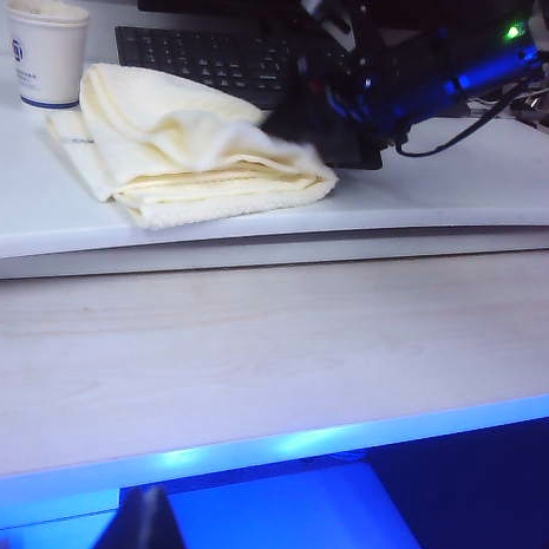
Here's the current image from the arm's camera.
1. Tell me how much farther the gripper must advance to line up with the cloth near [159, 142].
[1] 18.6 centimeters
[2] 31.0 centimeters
[2] 31.0 centimeters
